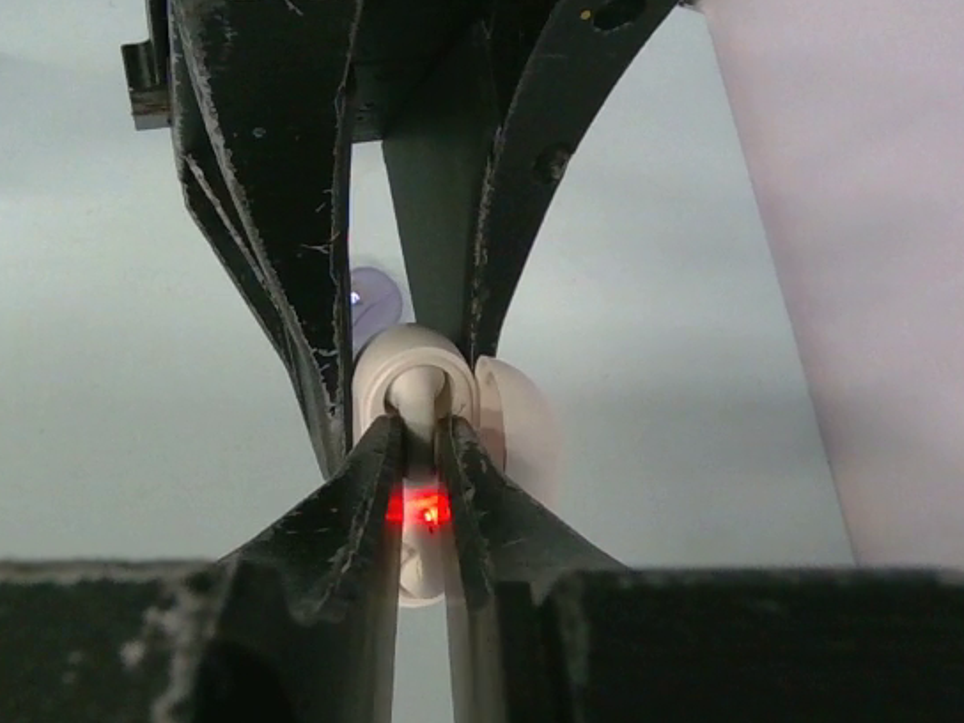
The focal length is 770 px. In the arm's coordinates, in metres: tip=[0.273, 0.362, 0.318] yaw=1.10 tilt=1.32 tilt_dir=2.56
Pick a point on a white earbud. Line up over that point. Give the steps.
White earbud: pixel (420, 392)
Spot straight below the gripper: (183, 584)
Error right in the picture ≈ -0.002 m
Error up in the picture ≈ 0.006 m
Picture right, in the arm's axes = (cos(yaw), sin(yaw)) = (cos(1.10), sin(1.10)) = (0.454, 0.891)
Picture up, in the arm's axes = (-sin(yaw), cos(yaw)) = (-0.891, 0.454)
Move = error right * picture right + error up * picture up = -0.002 * (0.454, 0.891) + 0.006 * (-0.891, 0.454) = (-0.006, 0.001) m
New position = tip + move = (0.273, 0.362) + (-0.006, 0.001) = (0.267, 0.363) m
Length of the move = sqrt((-0.006)^2 + 0.001^2) = 0.006 m
Lined up before moving (within 0.02 m)? 0.006 < 0.02, so yes
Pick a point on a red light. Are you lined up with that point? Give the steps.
Red light: pixel (424, 511)
Spot straight below the gripper: (183, 584)
Error right in the picture ≈ 0.003 m
Error up in the picture ≈ -0.014 m (measured in the arm's xy plane; from this camera angle, the point appears above the landing spot)
Picture right, in the arm's axes = (cos(yaw), sin(yaw)) = (cos(1.10), sin(1.10)) = (0.454, 0.891)
Picture up, in the arm's axes = (-sin(yaw), cos(yaw)) = (-0.891, 0.454)
Move = error right * picture right + error up * picture up = 0.003 * (0.454, 0.891) + (-0.014) * (-0.891, 0.454) = (0.014, -0.004) m
New position = tip + move = (0.273, 0.362) + (0.014, -0.004) = (0.287, 0.358) m
Length of the move = sqrt(0.014^2 + (-0.004)^2) = 0.015 m
Lined up (within 0.02 m)? 0.015 < 0.02, so yes
